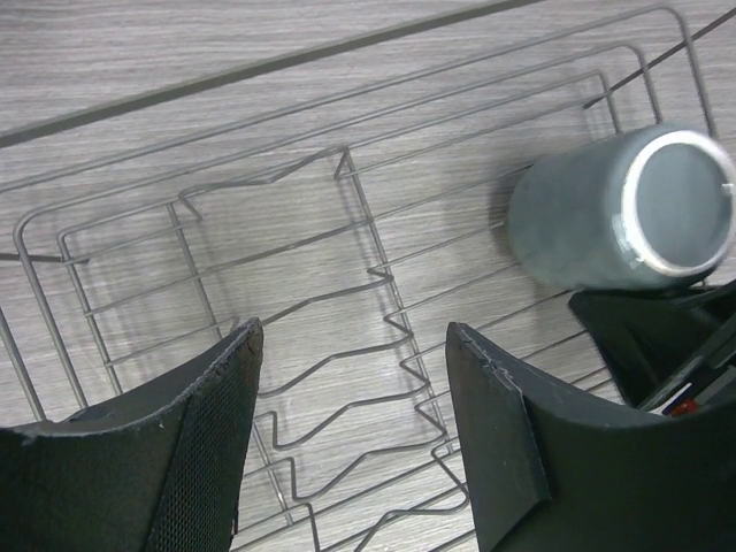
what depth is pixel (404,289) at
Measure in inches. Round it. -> 12 in.
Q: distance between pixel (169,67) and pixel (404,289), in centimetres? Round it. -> 20 cm.
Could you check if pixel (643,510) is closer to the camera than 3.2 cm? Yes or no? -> No.
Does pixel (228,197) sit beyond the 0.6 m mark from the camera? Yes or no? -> No.
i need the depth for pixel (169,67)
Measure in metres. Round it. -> 0.27 m.
